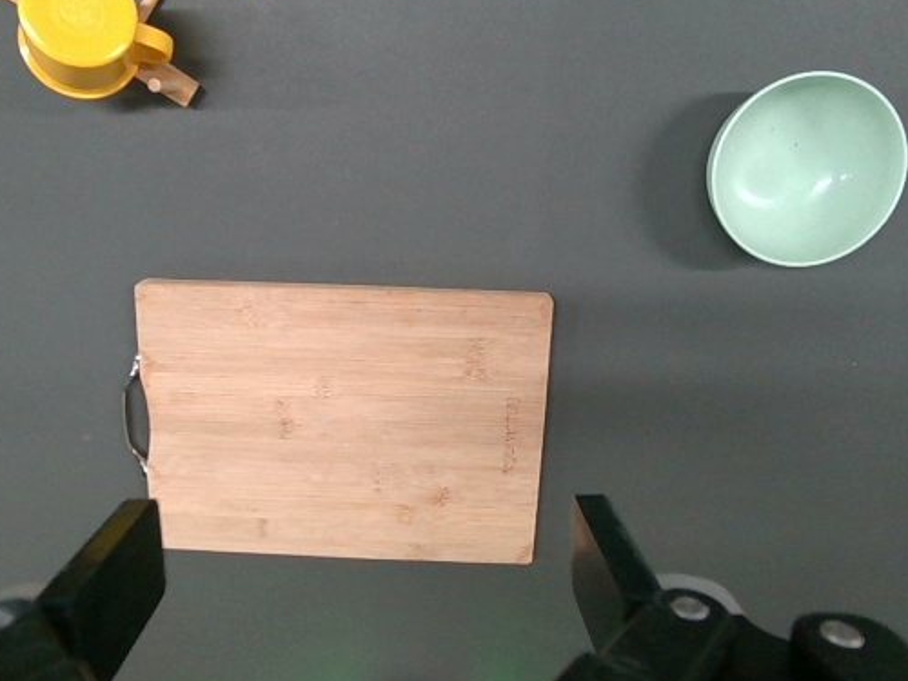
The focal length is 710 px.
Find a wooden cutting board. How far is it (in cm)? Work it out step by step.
Pixel: (333, 422)
Endpoints: (150, 414), (542, 428)
Size in pixels = sqrt((542 - 150)^2 + (428 - 414)^2) = 392 px
Physical size: about 32.4 cm
Depth = focal length * physical size / size in pixels = 710 * 32.4 / 392 = 58.7 cm
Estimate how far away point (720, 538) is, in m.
0.605
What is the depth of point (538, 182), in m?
0.541
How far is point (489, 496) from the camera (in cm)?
59.1
